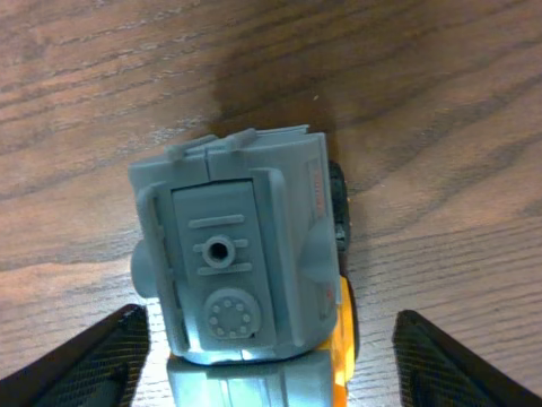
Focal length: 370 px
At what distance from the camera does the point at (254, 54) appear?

13.5cm

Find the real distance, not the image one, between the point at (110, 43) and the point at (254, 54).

5.5cm

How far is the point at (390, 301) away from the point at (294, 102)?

9.1cm

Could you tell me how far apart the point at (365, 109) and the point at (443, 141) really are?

3.2cm

